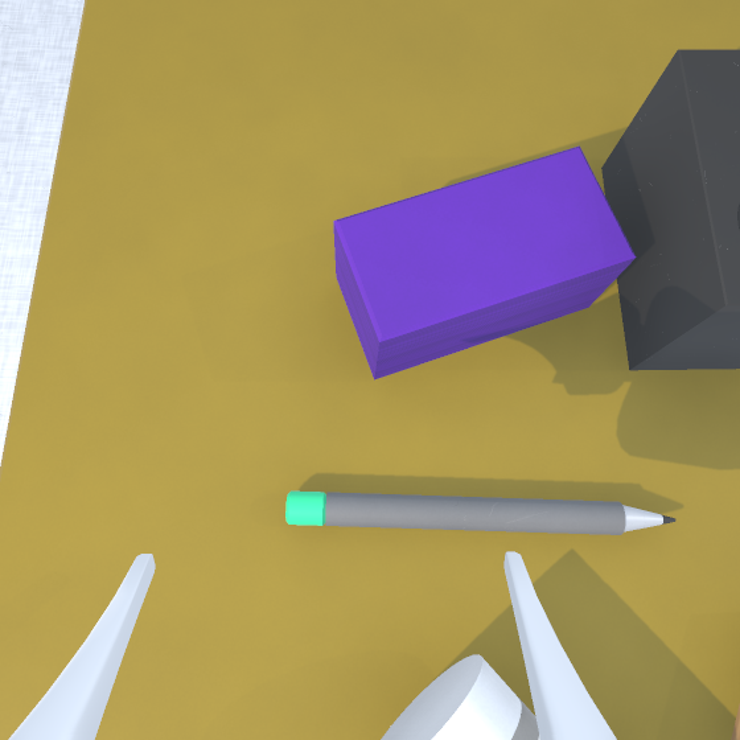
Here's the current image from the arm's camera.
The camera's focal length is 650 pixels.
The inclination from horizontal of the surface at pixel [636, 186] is 90°.
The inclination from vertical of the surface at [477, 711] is 57°.
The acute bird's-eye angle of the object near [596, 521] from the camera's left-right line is 2°.
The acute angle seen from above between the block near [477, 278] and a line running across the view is 20°.
